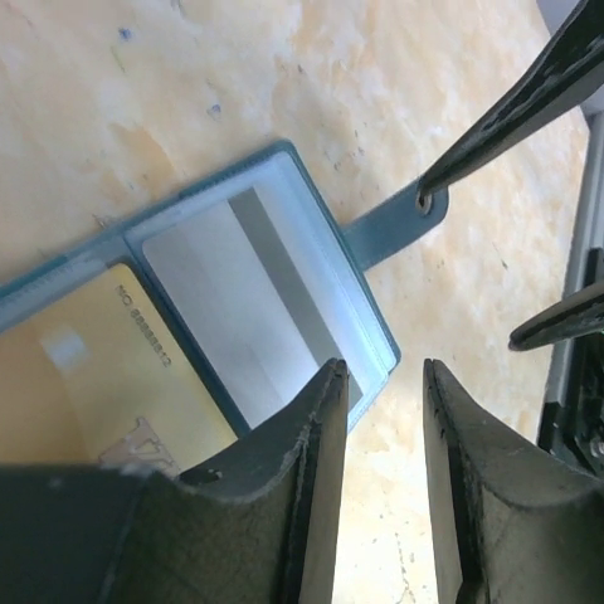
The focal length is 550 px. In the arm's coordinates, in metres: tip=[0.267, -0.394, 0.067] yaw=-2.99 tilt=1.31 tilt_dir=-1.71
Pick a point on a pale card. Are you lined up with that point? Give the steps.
Pale card: at (247, 279)
Where the gripper would land if lowered vertically: (267, 392)
Error right in the picture ≈ -0.020 m
Error up in the picture ≈ 0.031 m
Picture right, in the arm's axes = (cos(yaw), sin(yaw)) = (cos(-2.99), sin(-2.99)) = (-0.989, -0.151)
Picture up, in the arm's axes = (-sin(yaw), cos(yaw)) = (0.151, -0.989)
Move = error right · picture right + error up · picture up = -0.020 · (-0.989, -0.151) + 0.031 · (0.151, -0.989) = (0.024, -0.028) m
Target = tip + move = (0.267, -0.394) + (0.024, -0.028) = (0.291, -0.422) m
Length of the move = √(0.024² + (-0.028)²) = 0.037 m
Lined up (within 0.02 m)? 0.037 ≥ 0.02, so no
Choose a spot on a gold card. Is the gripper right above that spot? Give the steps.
Gold card: at (68, 378)
Where the gripper would land if lowered vertically: (267, 392)
Error right in the picture ≈ -0.065 m
Error up in the picture ≈ -0.005 m (measured parallel to the ground, though from here the point appears above the landing spot)
Picture right, in the arm's axes = (cos(yaw), sin(yaw)) = (cos(-2.99), sin(-2.99)) = (-0.989, -0.151)
Picture up, in the arm's axes = (-sin(yaw), cos(yaw)) = (0.151, -0.989)
Move = error right · picture right + error up · picture up = -0.065 · (-0.989, -0.151) + (-0.005) · (0.151, -0.989) = (0.064, 0.015) m
Target = tip + move = (0.267, -0.394) + (0.064, 0.015) = (0.331, -0.379) m
Length of the move = √(0.064² + 0.015²) = 0.066 m
Lined up (within 0.02 m)? 0.066 ≥ 0.02, so no
